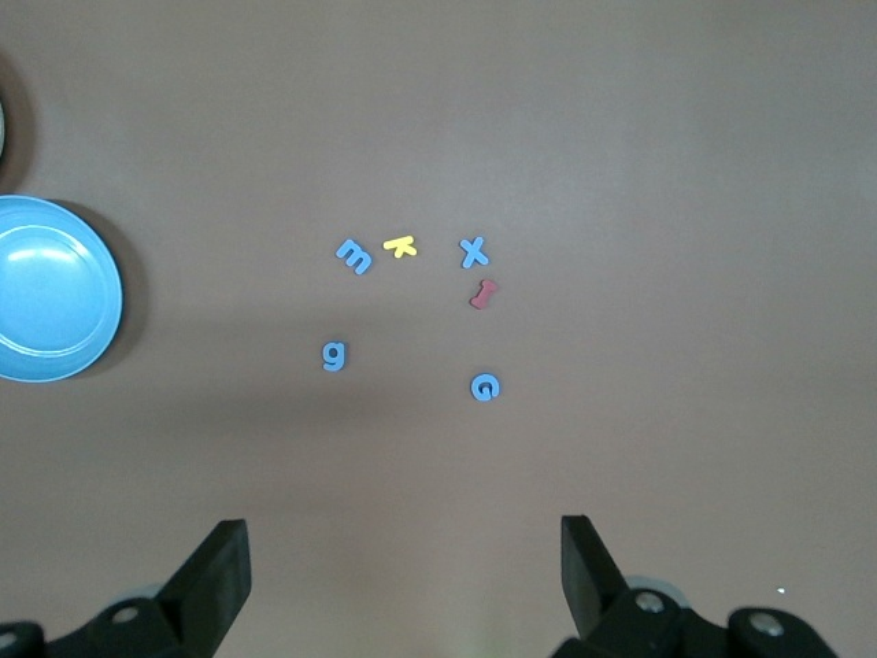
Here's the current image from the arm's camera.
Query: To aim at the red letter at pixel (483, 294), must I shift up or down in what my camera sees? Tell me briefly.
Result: Up, in the camera frame.
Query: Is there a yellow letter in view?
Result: yes
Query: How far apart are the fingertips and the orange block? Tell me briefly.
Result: There isn't an orange block in this view.
